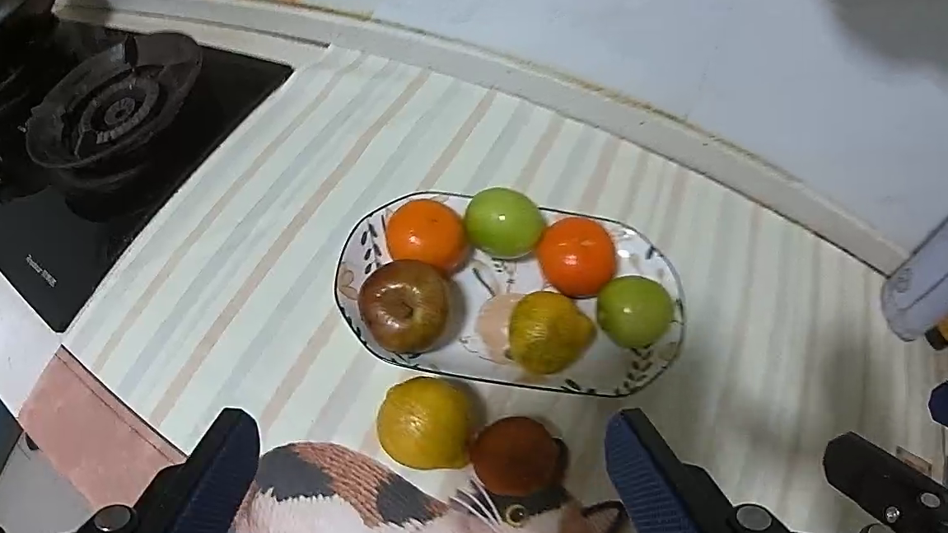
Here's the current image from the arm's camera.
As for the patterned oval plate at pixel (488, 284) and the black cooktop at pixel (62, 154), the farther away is the black cooktop.
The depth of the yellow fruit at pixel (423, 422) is 29.9 cm.
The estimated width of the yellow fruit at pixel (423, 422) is 5.9 cm.
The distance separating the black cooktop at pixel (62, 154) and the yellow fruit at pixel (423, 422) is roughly 51.0 cm.
